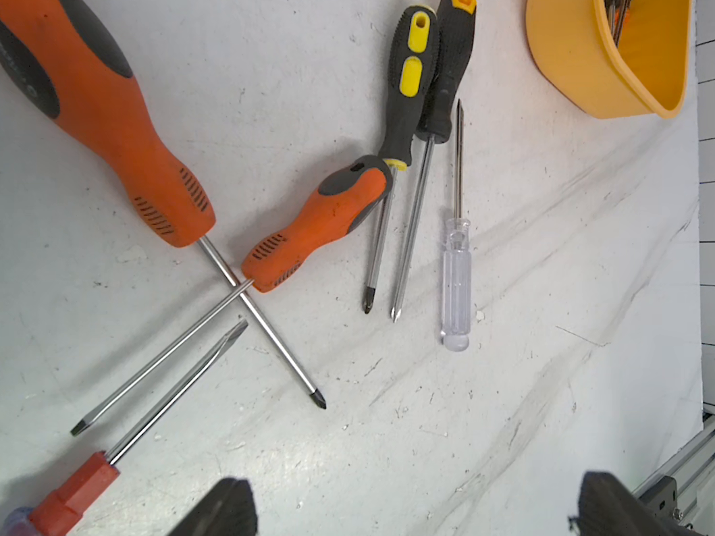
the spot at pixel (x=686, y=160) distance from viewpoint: 54.8cm
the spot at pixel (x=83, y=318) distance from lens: 17.0cm
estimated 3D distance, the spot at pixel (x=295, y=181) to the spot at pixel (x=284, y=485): 13.2cm
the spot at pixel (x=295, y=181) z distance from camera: 21.6cm
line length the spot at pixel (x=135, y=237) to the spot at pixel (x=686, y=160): 64.3cm
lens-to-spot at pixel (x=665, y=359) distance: 51.3cm
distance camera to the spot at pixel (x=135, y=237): 17.8cm
